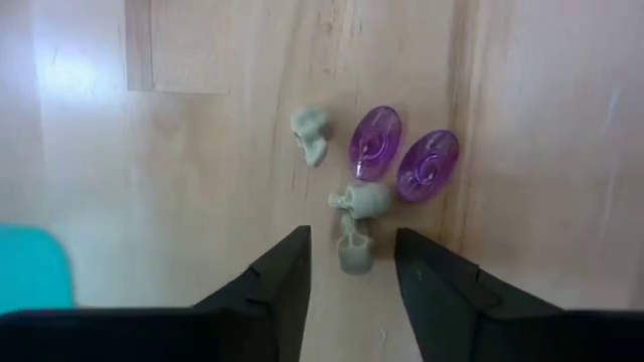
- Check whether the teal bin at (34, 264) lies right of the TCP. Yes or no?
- no
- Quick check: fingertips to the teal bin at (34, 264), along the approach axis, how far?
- ~1.6cm
